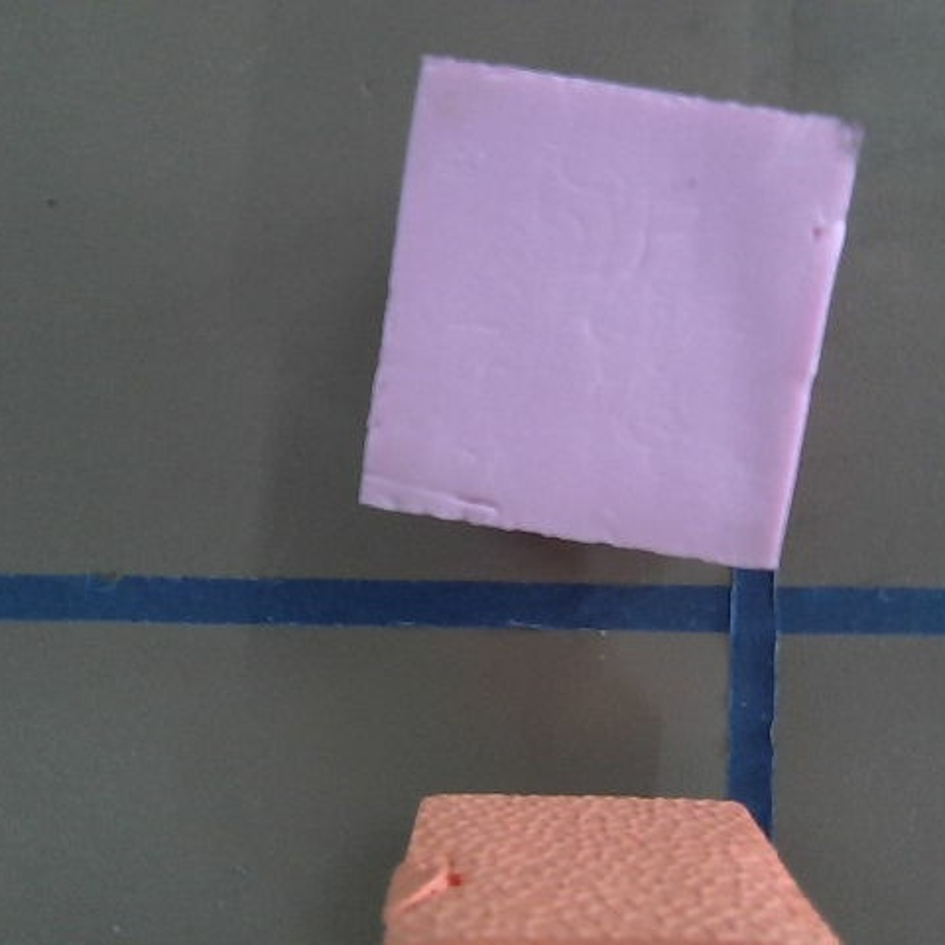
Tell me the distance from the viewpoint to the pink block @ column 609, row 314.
12.7 centimetres
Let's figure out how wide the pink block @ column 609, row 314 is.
6.1 centimetres
